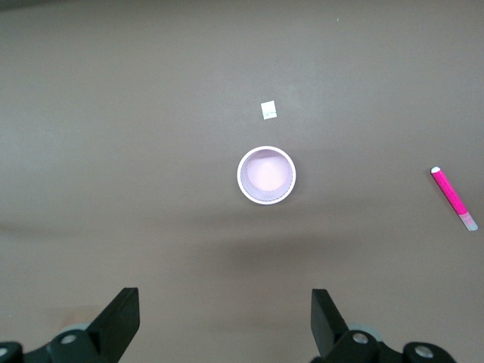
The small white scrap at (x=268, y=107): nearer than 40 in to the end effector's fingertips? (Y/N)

Y

